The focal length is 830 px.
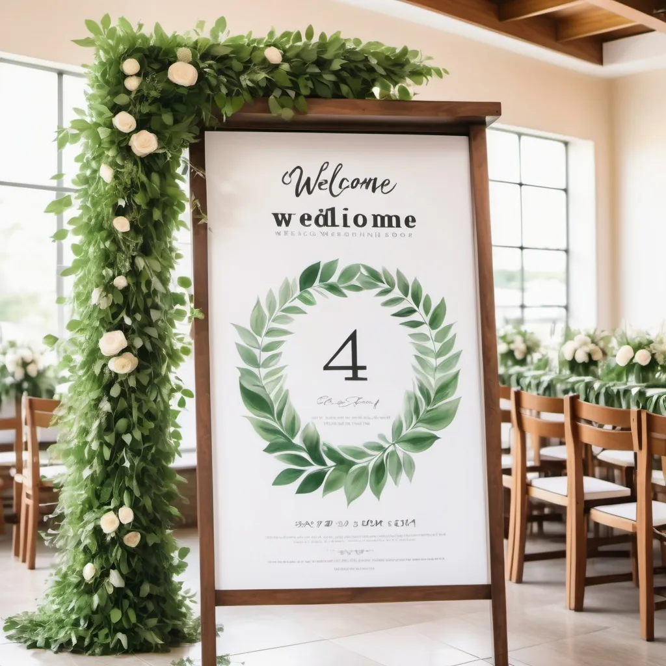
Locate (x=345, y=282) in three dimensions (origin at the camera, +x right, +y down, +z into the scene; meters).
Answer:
(0.04, -0.16, 2.64)

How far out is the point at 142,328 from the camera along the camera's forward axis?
9.67 feet

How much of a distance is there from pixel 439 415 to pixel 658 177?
6556 millimetres

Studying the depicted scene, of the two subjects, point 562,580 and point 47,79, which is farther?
point 47,79

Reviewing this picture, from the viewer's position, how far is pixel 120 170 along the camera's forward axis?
280 centimetres

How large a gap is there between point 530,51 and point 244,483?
6391 millimetres

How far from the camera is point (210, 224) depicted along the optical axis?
261 centimetres

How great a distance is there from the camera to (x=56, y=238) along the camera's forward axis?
284cm

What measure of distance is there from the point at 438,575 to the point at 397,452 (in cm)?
40

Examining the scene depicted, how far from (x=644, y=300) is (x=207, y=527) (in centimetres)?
692

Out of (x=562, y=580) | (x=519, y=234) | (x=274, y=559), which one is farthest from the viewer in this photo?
(x=519, y=234)

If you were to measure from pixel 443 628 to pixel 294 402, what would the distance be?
1.46 metres

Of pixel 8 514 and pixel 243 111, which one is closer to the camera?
pixel 243 111

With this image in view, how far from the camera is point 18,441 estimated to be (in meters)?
5.13

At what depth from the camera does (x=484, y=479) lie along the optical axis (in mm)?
2646

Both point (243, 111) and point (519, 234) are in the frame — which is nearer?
point (243, 111)

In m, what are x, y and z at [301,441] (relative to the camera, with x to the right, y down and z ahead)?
(-0.10, 0.34, 2.59)

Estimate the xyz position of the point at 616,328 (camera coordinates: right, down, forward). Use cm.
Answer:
(269, -5, 791)

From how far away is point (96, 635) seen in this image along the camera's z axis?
300 centimetres

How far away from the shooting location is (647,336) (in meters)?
4.96

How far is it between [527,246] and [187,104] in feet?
20.5

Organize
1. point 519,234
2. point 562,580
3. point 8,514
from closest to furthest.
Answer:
1. point 562,580
2. point 8,514
3. point 519,234

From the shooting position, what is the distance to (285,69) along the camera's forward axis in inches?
105
